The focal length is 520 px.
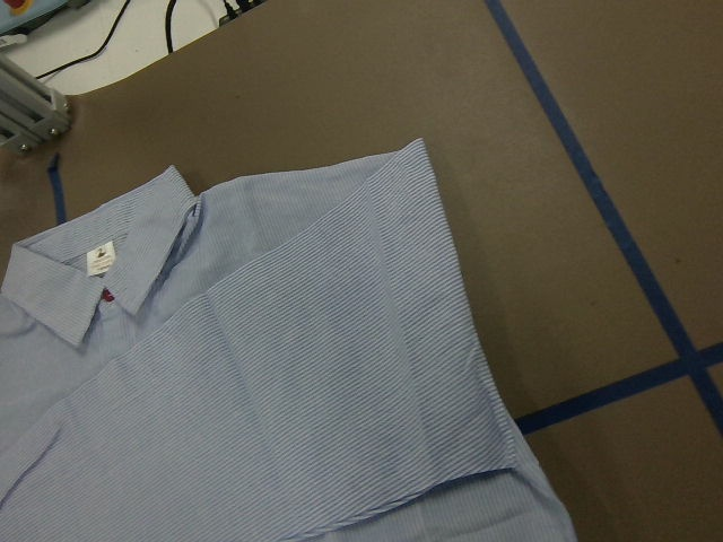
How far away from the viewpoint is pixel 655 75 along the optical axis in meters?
0.349

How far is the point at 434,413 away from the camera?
1.037ft

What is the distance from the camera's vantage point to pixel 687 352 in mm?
299

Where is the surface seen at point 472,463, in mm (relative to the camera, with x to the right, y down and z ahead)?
(64, 113, 303)

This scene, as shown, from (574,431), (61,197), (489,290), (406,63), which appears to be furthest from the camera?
(61,197)

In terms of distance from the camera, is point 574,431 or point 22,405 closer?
point 574,431

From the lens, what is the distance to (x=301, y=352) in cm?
36.0

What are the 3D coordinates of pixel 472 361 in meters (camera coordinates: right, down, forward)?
(0.066, 0.056, 0.315)

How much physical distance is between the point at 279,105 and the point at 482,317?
0.238 m

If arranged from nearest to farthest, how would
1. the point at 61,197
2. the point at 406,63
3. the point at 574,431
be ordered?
the point at 574,431 < the point at 406,63 < the point at 61,197

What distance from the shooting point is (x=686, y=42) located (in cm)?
34.9

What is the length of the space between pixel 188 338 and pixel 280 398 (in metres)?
0.089

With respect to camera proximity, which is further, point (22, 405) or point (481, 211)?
point (22, 405)

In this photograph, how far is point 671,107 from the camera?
340mm

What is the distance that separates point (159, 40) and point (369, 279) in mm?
459

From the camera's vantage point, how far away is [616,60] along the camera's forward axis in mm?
359

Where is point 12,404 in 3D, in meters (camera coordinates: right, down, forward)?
(-0.280, 0.109, 0.417)

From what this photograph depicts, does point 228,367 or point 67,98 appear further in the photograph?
point 67,98

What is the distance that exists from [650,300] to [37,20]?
30.63 inches

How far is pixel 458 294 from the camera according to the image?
32.9cm

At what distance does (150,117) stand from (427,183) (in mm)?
263

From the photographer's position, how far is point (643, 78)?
1.151 feet

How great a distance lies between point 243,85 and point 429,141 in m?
0.174
